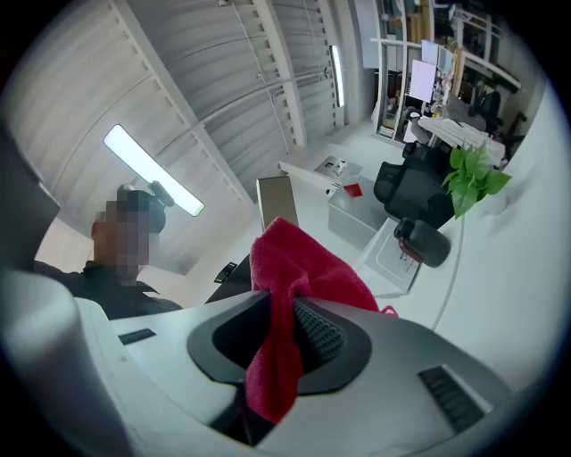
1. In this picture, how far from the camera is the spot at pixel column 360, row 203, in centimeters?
The spot at pixel column 360, row 203 sits about 112.4cm away.
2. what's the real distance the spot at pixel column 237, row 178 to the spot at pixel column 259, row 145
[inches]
Roughly 25.0in in a straight line.
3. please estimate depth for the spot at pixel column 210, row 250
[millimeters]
The depth is 2159mm.
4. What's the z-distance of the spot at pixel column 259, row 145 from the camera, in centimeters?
The depth is 194.8cm.
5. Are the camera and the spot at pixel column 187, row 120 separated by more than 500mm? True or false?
True.
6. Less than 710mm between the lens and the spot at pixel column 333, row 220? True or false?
False.
